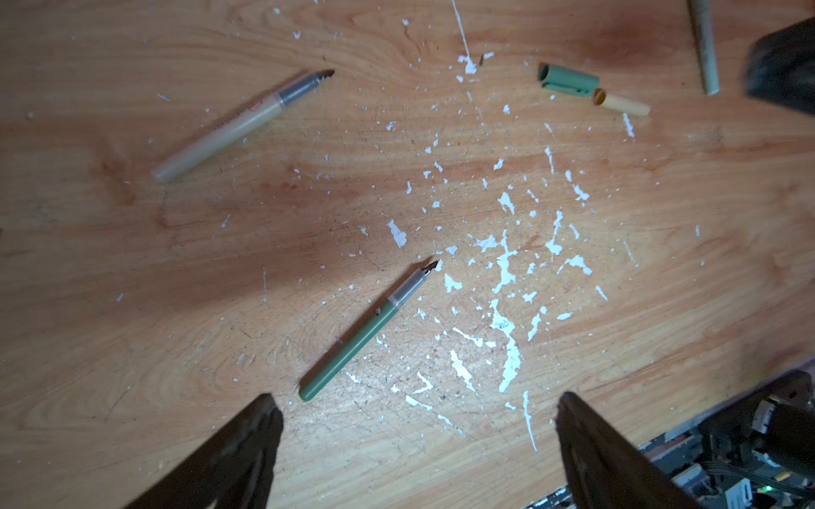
Q: Is the gripper going to be short of the green pen even after moving 58 millimetres in the direction it points?
A: yes
Q: How far do the fingertips need to slide left or right to match up with the green pen? No need to be exact.
A: Around 33 millimetres left.
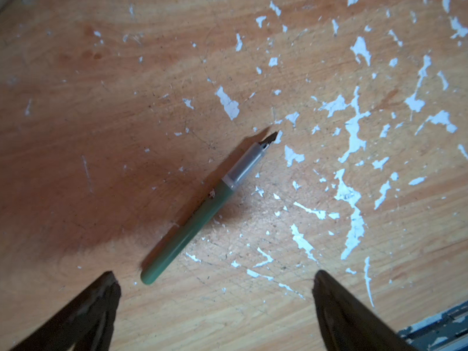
Q: Is the gripper going to be short of the green pen at pixel <194, 218> even after moving 50 millimetres in the direction it points?
A: no
Q: How far do the fingertips need to slide left or right to match up with the green pen at pixel <194, 218>? No need to be exact.
A: Around 11 millimetres left.
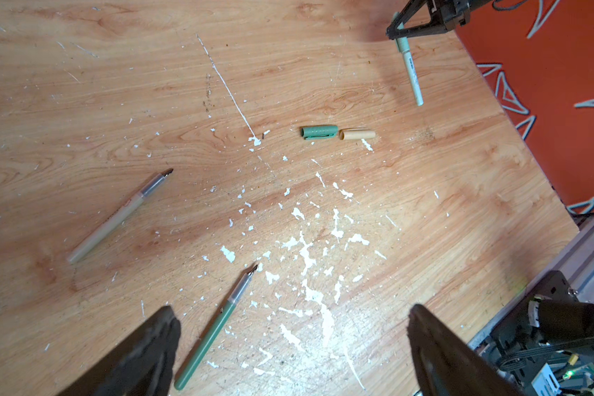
Q: Is the gripper going to be short of the tan pen even after moving 80 millimetres in the direction it points?
A: yes
Q: How far do the fingertips need to slide left or right to match up with the tan pen? No need to be exact.
A: Around 174 millimetres left.
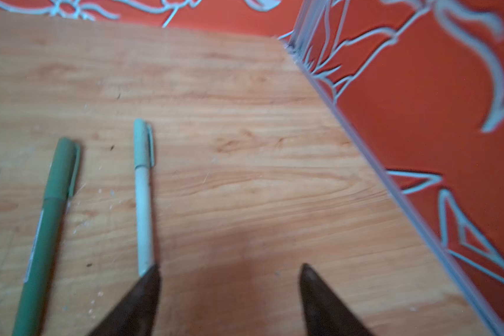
Q: Is the gripper going to be short of the mint pen at pixel <144, 217> even after moving 100 millimetres in the direction it points?
A: no
Q: How far do the fingertips need to slide left or right to match up with the dark green pen at pixel <42, 245>? No need to be exact.
A: Around 124 millimetres left.
